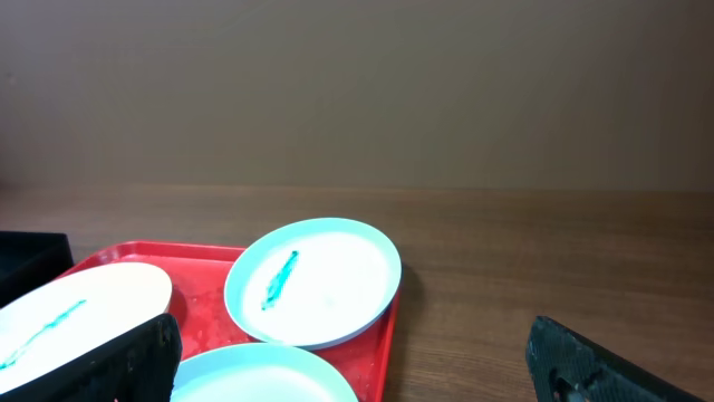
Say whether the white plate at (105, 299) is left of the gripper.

yes

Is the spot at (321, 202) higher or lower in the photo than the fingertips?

higher

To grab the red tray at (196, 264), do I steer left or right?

left

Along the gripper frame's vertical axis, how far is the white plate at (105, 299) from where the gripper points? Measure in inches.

7.8 inches down

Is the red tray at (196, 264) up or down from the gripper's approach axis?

down

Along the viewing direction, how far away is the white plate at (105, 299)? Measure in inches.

15.8 inches

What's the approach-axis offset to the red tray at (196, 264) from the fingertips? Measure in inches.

12.2 inches

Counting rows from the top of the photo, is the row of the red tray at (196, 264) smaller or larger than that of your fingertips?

smaller

